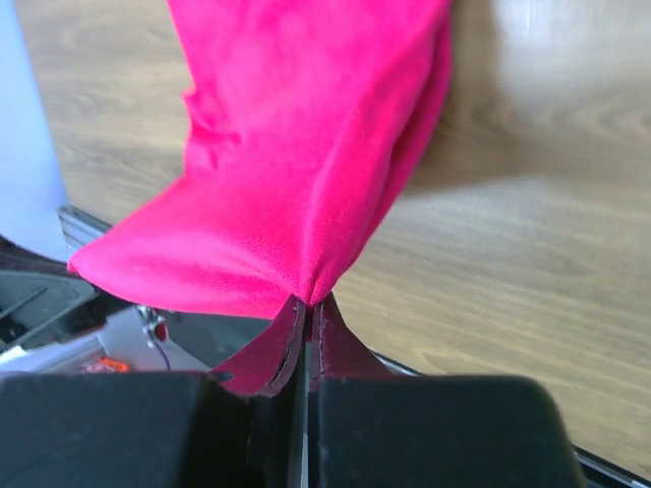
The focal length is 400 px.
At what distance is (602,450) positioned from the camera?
0.23m

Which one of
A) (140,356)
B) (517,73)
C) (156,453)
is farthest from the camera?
(140,356)

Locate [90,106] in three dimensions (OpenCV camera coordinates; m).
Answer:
(-0.309, -0.183, 0.518)

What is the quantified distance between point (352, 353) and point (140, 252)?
17.2 cm

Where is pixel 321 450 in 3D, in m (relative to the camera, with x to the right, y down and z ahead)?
(0.000, 0.015, 0.030)

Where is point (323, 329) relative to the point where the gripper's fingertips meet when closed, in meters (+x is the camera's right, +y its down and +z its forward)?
(0.004, 0.002, -0.048)

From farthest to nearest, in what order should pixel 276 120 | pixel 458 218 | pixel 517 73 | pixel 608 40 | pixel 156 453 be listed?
1. pixel 276 120
2. pixel 458 218
3. pixel 517 73
4. pixel 608 40
5. pixel 156 453

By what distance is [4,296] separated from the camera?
0.29 m

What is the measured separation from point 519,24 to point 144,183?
17.13 inches

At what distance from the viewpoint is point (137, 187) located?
504 millimetres

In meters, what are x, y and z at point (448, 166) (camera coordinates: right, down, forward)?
(0.070, -0.047, 0.234)

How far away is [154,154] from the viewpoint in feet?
1.47

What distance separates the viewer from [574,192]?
0.20m

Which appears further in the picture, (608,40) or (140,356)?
(140,356)

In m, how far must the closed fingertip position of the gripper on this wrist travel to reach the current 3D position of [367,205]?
0.04

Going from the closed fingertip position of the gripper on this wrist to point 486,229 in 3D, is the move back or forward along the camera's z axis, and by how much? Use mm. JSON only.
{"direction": "forward", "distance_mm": 83}

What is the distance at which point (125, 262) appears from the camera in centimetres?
22.5

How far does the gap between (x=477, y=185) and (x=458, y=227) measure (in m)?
0.03

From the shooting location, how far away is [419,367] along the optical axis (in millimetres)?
299

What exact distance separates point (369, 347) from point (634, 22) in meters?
0.26

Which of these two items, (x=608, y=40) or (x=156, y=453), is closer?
(x=156, y=453)

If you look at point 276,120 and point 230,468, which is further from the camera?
point 276,120

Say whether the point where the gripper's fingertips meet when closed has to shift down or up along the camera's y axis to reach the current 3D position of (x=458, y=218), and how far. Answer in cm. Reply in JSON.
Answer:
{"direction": "up", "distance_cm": 3.7}

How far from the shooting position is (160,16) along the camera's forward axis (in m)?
0.36

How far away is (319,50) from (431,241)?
14.1 centimetres

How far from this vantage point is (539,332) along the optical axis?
23.1cm

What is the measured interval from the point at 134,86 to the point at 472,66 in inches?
14.50
